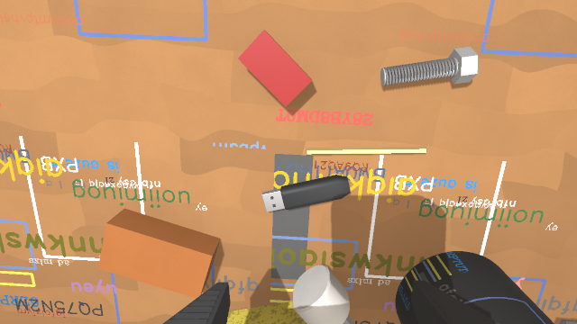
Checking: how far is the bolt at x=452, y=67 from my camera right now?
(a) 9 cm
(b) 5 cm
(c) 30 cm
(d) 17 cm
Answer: (d) 17 cm
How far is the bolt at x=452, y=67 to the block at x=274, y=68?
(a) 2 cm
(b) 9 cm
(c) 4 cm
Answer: (b) 9 cm
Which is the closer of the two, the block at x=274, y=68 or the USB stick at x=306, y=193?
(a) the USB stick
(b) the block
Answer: (b) the block
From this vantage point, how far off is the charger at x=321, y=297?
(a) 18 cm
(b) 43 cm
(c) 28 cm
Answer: (a) 18 cm
